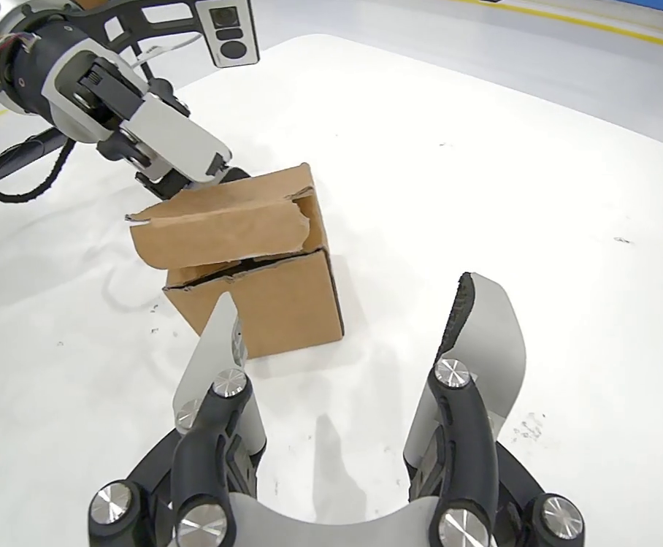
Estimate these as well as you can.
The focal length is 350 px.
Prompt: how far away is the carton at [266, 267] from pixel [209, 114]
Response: 36.2 centimeters

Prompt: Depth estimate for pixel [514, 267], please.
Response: 25.0 centimeters

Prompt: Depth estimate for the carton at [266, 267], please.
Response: 17.9 centimeters

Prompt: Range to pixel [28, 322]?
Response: 28.5 centimeters

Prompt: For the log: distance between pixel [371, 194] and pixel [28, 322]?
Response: 29.3 centimeters

